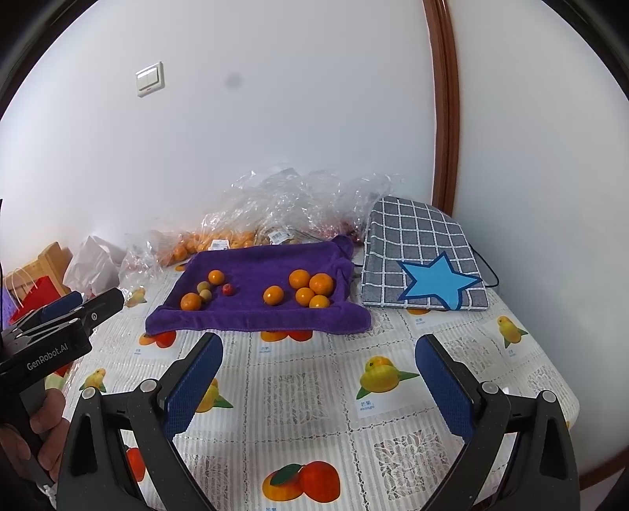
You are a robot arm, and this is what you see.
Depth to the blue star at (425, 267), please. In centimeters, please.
44.1cm
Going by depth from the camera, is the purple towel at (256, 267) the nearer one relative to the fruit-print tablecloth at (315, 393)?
No
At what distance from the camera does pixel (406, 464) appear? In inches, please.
7.3in
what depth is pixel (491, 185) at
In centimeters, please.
45.4cm
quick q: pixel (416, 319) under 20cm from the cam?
No
